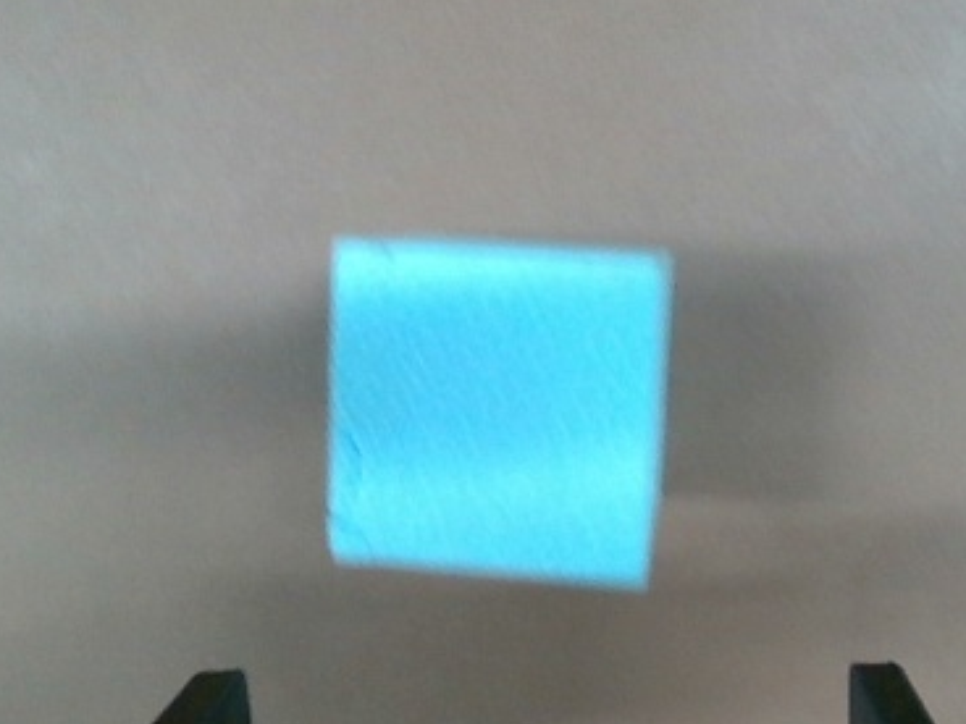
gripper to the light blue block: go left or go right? left
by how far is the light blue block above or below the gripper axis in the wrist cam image 2 inches up
